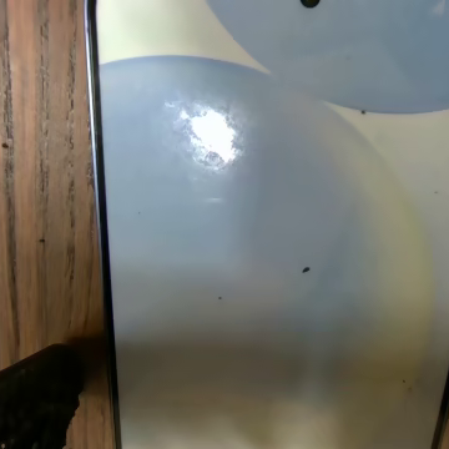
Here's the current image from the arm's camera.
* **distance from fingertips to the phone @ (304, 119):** 2.3 in
